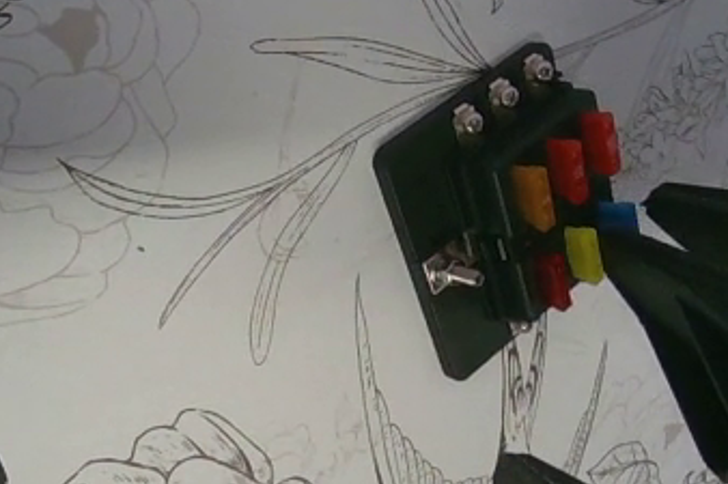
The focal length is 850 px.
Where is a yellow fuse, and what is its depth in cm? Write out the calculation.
Location: (582, 239)
Endpoints: (578, 228), (590, 283)
Apparent size = √((590 - 578)² + (283 - 228)²) = 56 px
True size ≈ 1.7 cm
Distance from the camera = focal length · true size / apparent size = 850 · 1.7 / 56 = 25.8 cm
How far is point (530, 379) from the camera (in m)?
0.305
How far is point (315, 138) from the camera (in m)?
0.224
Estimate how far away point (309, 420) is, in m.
0.253
